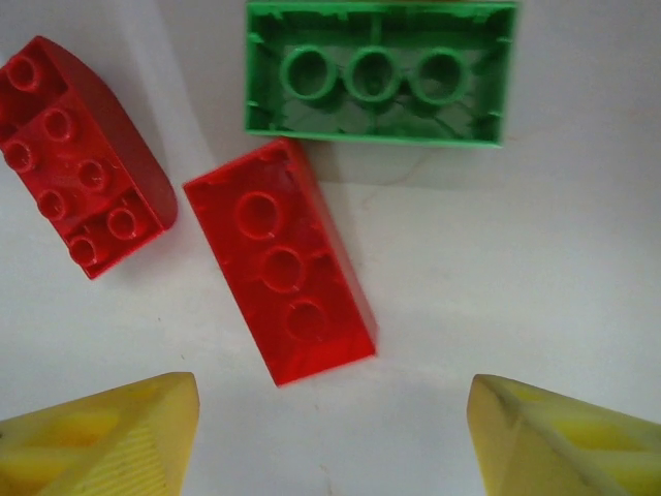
To drag the green lego at pixel (380, 74) away from the studded red lego at pixel (84, 155), should I pull it leftward in the picture?
No.

Viewing this photo the right way up, on which side of the green lego at pixel (380, 74) does the studded red lego at pixel (84, 155) appear: left or right?
Left.

If the picture loses rows of pixels from its top, does the studded red lego at pixel (84, 155) outlast the green lego at pixel (380, 74)?
Yes.

